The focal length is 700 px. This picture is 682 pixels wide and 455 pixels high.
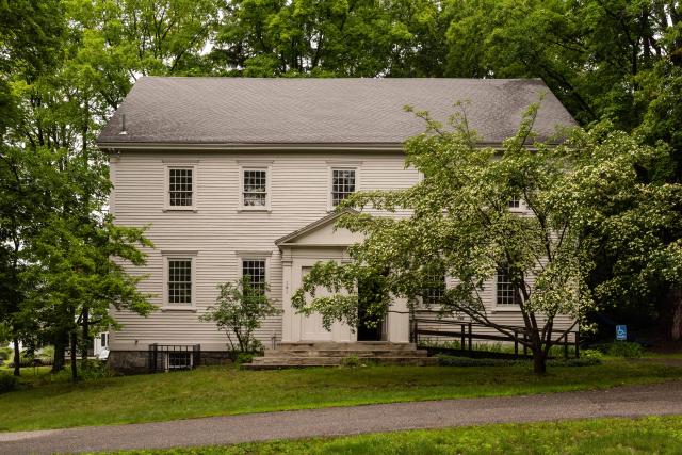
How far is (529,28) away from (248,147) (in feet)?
41.6

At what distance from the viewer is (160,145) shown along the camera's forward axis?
2408 centimetres

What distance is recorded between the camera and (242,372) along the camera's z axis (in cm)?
1998

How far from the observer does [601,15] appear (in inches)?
1009

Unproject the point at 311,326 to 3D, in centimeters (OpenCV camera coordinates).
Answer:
(-95, 322, 2261)

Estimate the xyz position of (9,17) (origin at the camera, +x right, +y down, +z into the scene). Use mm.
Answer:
(-8423, -5327, 17672)

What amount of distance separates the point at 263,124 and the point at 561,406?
1594 cm

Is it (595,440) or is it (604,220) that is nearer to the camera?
(595,440)

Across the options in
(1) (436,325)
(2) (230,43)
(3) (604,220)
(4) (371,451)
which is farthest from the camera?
(2) (230,43)

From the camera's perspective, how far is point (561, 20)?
92.7 ft

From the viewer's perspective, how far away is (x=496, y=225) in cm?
1520

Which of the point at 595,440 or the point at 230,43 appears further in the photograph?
the point at 230,43

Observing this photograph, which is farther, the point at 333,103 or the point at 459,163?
the point at 333,103

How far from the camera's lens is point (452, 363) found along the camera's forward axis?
20.1 m

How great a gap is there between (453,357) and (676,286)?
826cm

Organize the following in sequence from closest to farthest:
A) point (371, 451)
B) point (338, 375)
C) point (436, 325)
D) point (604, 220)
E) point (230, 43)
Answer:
1. point (371, 451)
2. point (604, 220)
3. point (338, 375)
4. point (436, 325)
5. point (230, 43)

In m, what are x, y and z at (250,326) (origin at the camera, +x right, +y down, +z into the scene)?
(-2.88, 3.18, 22.31)

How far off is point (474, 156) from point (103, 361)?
1589cm

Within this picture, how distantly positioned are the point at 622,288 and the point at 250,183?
13598 mm

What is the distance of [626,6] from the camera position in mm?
24938

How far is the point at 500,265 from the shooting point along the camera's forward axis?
51.5ft

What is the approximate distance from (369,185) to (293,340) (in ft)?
19.9

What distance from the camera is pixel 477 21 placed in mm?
31750
